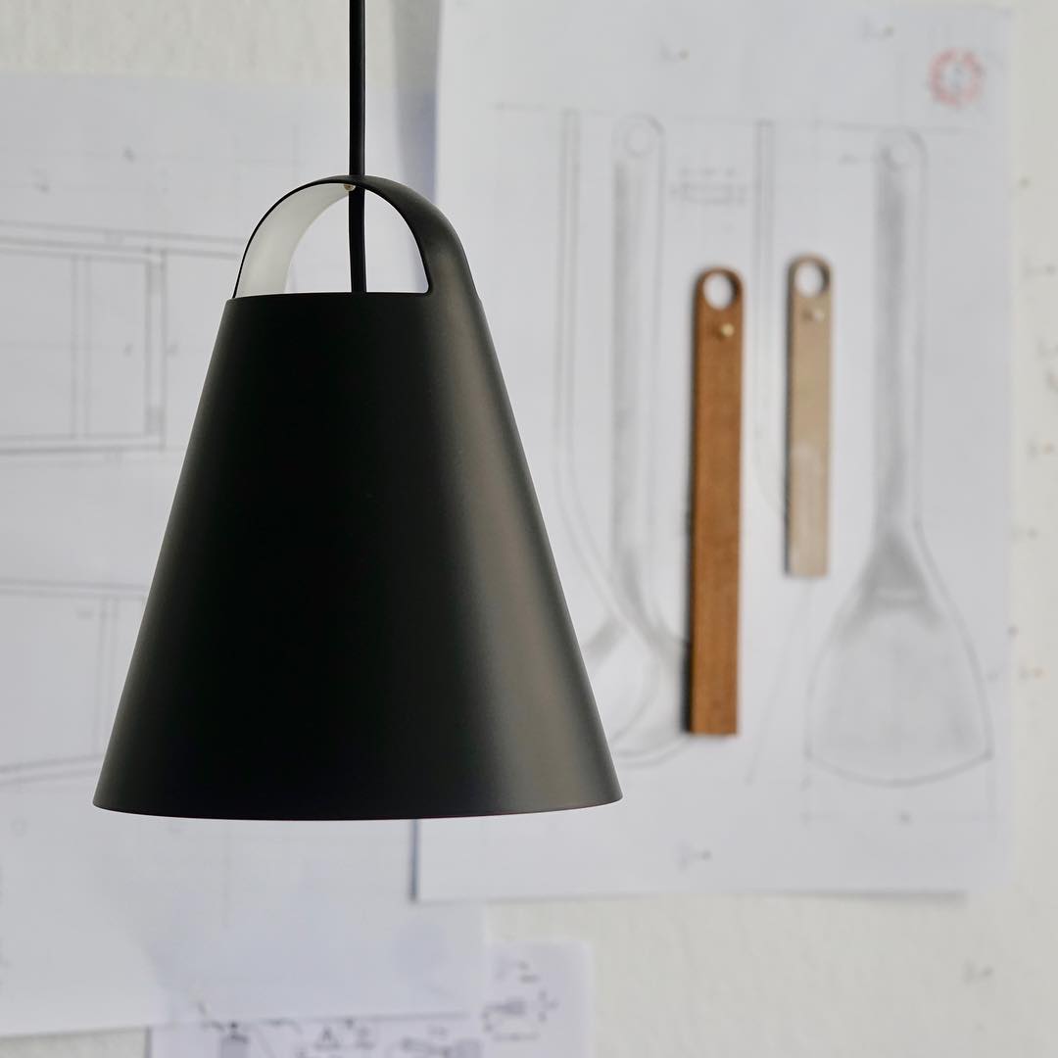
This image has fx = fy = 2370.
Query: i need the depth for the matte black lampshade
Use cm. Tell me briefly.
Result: Somewhere near 84.1 centimetres.
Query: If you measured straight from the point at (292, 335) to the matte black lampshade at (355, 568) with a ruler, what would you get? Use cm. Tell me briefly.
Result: The distance is about 9.0 centimetres.
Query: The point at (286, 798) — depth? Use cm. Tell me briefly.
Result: The camera is 82.7 centimetres from the point at (286, 798).
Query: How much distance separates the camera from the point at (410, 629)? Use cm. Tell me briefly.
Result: About 84.1 centimetres.
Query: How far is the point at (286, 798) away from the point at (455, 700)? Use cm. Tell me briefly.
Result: It's about 6.9 centimetres.
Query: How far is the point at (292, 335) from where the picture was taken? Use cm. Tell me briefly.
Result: Around 85.9 centimetres.
